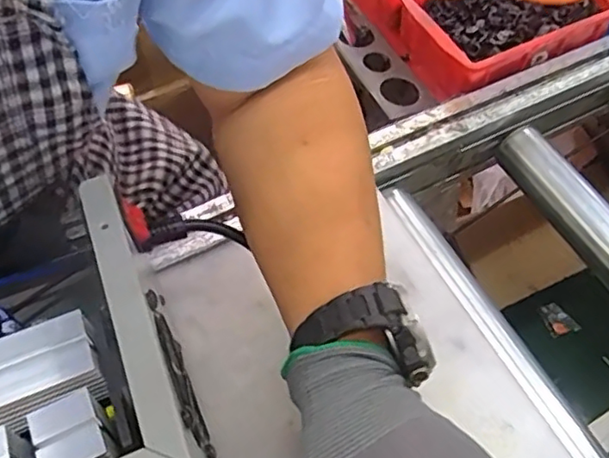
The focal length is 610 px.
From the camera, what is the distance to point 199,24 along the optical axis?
1.056 feet

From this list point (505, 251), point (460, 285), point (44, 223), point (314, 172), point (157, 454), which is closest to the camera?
point (157, 454)

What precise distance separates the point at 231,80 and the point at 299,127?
5.0cm

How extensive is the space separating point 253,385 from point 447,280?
0.166 m

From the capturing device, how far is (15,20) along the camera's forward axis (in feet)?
0.827

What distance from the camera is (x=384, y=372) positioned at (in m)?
0.296

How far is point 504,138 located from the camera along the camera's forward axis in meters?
0.570

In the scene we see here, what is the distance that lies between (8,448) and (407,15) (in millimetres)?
501

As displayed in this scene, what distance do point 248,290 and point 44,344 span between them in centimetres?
18.9

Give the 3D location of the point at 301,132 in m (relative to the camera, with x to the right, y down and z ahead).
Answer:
(-0.001, -0.056, 0.352)

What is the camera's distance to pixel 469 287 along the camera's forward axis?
0.477 metres

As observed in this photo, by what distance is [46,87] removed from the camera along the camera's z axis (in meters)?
0.293

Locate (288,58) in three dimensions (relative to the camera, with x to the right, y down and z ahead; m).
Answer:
(-0.009, -0.096, 0.346)

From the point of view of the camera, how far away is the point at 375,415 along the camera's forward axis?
27.2cm

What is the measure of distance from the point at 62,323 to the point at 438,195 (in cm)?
39.3

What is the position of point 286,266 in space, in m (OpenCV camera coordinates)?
(-0.009, 0.021, 0.341)

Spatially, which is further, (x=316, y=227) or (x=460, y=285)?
(x=460, y=285)

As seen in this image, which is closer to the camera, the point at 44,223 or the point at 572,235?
the point at 44,223

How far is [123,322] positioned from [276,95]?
15.8cm

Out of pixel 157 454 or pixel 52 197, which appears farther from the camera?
pixel 52 197

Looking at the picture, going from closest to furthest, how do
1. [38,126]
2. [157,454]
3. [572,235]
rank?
[157,454]
[38,126]
[572,235]

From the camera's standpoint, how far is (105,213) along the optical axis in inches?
12.35

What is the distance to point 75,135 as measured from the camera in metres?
0.340
